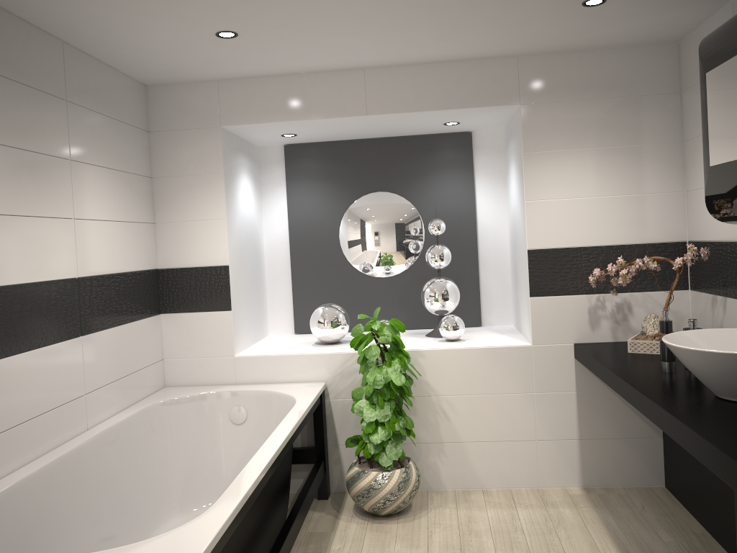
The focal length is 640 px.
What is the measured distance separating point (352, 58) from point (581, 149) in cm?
141

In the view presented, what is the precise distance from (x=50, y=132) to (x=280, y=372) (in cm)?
184

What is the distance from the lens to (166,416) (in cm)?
358

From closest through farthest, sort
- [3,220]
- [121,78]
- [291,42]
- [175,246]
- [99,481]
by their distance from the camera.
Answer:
[3,220]
[99,481]
[291,42]
[121,78]
[175,246]

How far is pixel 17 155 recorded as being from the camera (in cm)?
263

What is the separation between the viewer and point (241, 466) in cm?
370

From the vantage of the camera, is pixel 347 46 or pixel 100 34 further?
pixel 347 46

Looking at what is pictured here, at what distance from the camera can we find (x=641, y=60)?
3.62m

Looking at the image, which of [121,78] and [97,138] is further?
[121,78]

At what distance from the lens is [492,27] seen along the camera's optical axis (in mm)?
3162

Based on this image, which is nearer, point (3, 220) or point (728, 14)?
point (3, 220)

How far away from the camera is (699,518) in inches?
126

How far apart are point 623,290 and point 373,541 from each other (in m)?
1.95

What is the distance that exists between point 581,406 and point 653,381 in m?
1.07

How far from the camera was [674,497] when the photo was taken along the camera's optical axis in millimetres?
3524

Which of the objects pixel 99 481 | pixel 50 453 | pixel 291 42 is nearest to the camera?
pixel 50 453

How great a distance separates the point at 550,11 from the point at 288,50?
4.35 ft

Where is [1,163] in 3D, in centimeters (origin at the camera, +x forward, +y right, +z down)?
(253, -146, -36)

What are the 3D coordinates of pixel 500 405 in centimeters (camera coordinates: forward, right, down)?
(375, 78, 88)

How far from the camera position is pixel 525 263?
3.79 metres

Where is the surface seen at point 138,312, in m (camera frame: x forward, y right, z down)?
(3.64, -1.31, 0.33)

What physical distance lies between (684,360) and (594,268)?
4.48 feet

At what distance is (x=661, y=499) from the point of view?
11.5ft
